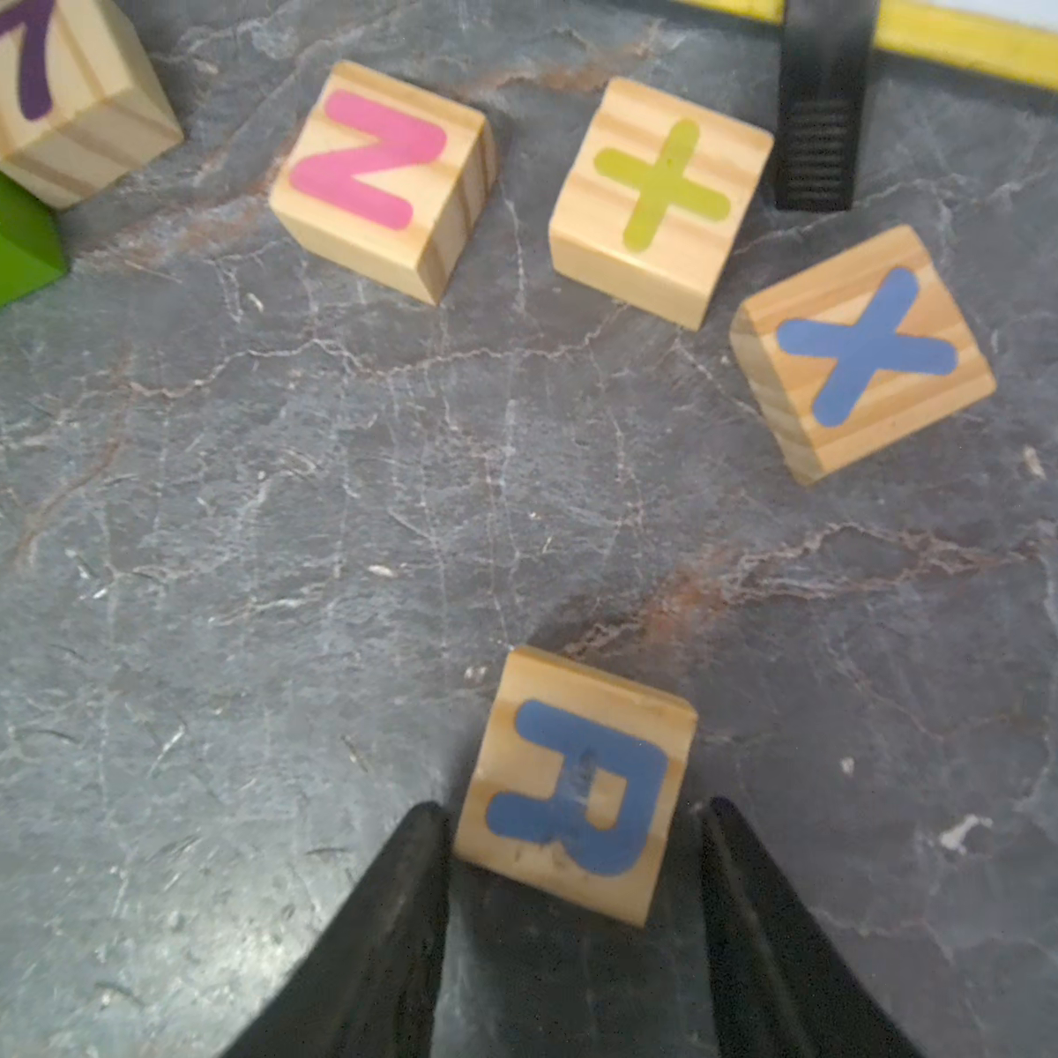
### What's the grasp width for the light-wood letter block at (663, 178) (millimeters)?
29 millimeters

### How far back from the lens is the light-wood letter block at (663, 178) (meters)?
0.098 meters

